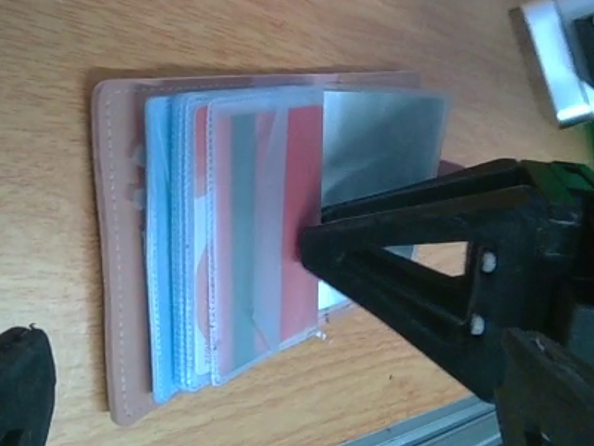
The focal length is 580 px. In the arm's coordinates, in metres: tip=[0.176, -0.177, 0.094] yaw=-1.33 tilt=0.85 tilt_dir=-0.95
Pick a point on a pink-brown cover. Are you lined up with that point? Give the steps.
Pink-brown cover: at (116, 252)
Spot straight below the gripper: (41, 242)
Error right in the picture ≈ 0.019 m
Error up in the picture ≈ -0.007 m
Picture right, in the arm's axes = (cos(yaw), sin(yaw)) = (cos(-1.33), sin(-1.33)) = (0.238, -0.971)
Picture up, in the arm's axes = (-sin(yaw), cos(yaw)) = (0.971, 0.238)
Move = error right × picture right + error up × picture up = 0.019 × (0.238, -0.971) + (-0.007) × (0.971, 0.238) = (-0.002, -0.020) m
Goal = tip + move = (0.176, -0.177) + (-0.002, -0.020) = (0.174, -0.197) m
Length of the move = √((-0.002)² + (-0.020)²) = 0.02010 m
Lined up (within 0.02 m)? 0.02010 ≥ 0.02, so no
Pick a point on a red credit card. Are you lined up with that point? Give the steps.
Red credit card: at (299, 169)
Spot straight below the gripper: (41, 242)
Error right in the picture ≈ 0.085 m
Error up in the picture ≈ 0.011 m
Picture right, in the arm's axes = (cos(yaw), sin(yaw)) = (cos(-1.33), sin(-1.33)) = (0.238, -0.971)
Picture up, in the arm's axes = (-sin(yaw), cos(yaw)) = (0.971, 0.238)
Move = error right × picture right + error up × picture up = 0.085 × (0.238, -0.971) + 0.011 × (0.971, 0.238) = (0.031, -0.080) m
Goal = tip + move = (0.176, -0.177) + (0.031, -0.080) = (0.207, -0.257) m
Length of the move = √(0.031² + (-0.080)²) = 0.086 m
Lined up (within 0.02 m)? 0.086 ≥ 0.02, so no
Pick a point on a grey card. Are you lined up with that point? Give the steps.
Grey card: at (388, 141)
Spot straight below the gripper: (41, 242)
Error right in the picture ≈ 0.138 m
Error up in the picture ≈ 0.016 m
Picture right, in the arm's axes = (cos(yaw), sin(yaw)) = (cos(-1.33), sin(-1.33)) = (0.238, -0.971)
Picture up, in the arm's axes = (-sin(yaw), cos(yaw)) = (0.971, 0.238)
Move = error right × picture right + error up × picture up = 0.138 × (0.238, -0.971) + 0.016 × (0.971, 0.238) = (0.048, -0.130) m
Goal = tip + move = (0.176, -0.177) + (0.048, -0.130) = (0.224, -0.307) m
Length of the move = √(0.048² + (-0.130)²) = 0.139 m
Lined up (within 0.02 m)? 0.139 ≥ 0.02, so no
